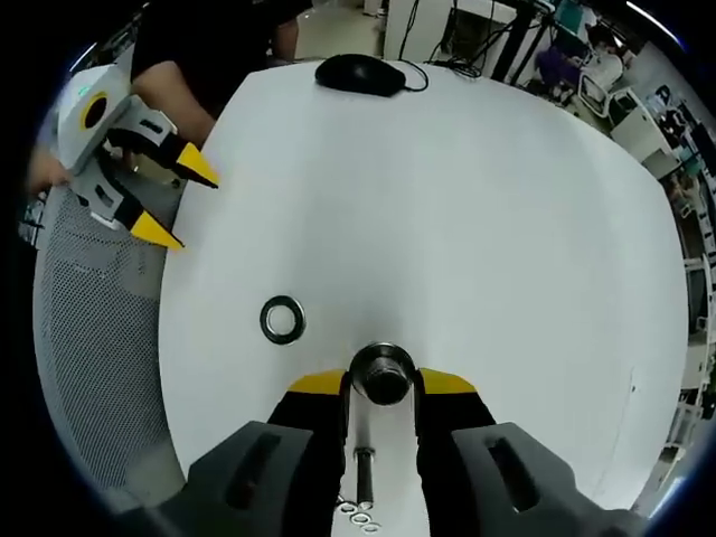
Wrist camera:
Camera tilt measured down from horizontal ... 76°
